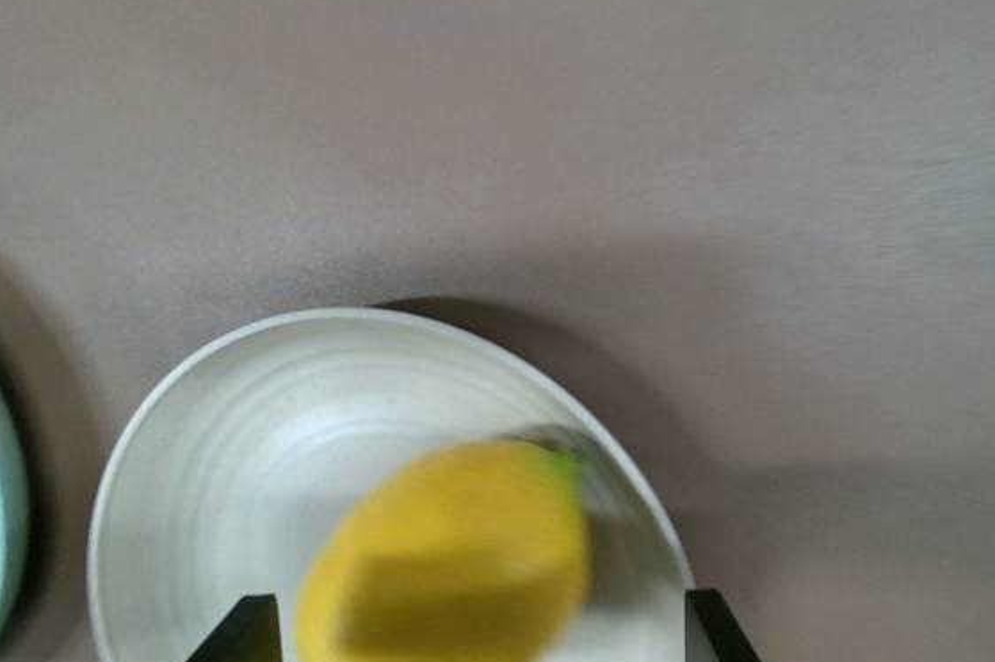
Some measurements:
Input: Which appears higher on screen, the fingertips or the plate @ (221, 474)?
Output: the plate @ (221, 474)
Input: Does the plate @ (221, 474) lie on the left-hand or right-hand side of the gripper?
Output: left
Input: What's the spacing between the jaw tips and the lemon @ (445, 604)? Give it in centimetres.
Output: 1.5 cm
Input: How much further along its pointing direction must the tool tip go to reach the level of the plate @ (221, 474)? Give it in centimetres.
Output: 5.2 cm
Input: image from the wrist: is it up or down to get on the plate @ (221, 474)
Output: up
